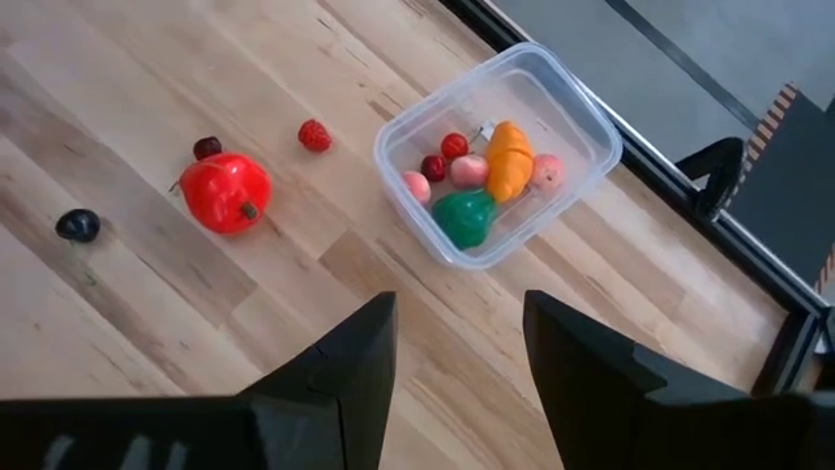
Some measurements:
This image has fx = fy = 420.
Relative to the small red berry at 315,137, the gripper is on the right.
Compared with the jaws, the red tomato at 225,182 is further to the left in the image.
